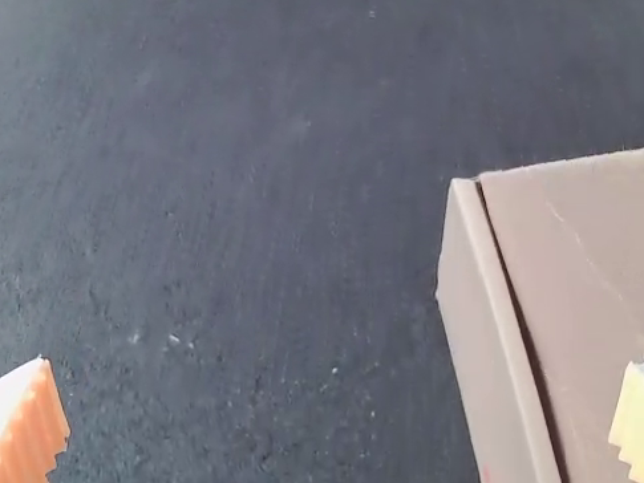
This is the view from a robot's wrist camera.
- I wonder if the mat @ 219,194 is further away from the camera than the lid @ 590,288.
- Yes
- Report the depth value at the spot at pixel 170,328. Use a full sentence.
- The estimated depth of the spot at pixel 170,328 from the camera is 28.0 centimetres.
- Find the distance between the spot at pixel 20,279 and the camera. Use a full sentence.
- In this image, the depth of the spot at pixel 20,279 is roughly 29.5 centimetres.
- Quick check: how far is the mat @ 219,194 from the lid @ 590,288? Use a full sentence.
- Measured in 3D, the distance from the mat @ 219,194 to the lid @ 590,288 is 17.3 centimetres.
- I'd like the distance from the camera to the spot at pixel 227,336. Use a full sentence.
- The distance between the lens and the spot at pixel 227,336 is 27.7 centimetres.
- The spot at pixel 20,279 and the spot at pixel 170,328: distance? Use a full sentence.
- distance from the spot at pixel 20,279 to the spot at pixel 170,328 is roughly 7.6 centimetres
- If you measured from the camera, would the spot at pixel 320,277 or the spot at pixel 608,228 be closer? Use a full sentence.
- In the comparison between the spot at pixel 320,277 and the spot at pixel 608,228, the closer to the camera is the spot at pixel 608,228.
